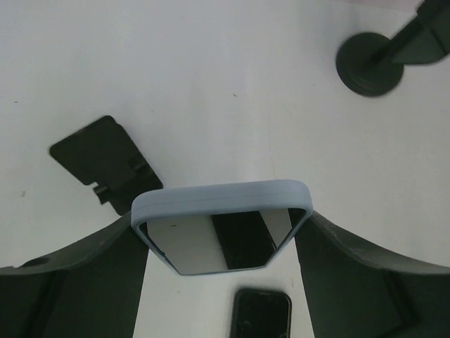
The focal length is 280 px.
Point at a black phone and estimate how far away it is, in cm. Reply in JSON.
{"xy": [261, 311], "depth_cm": 35.2}
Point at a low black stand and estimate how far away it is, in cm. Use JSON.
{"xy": [370, 60], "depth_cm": 43.6}
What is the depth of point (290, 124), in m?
0.418
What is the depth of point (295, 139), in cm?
41.5
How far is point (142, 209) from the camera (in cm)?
10.8
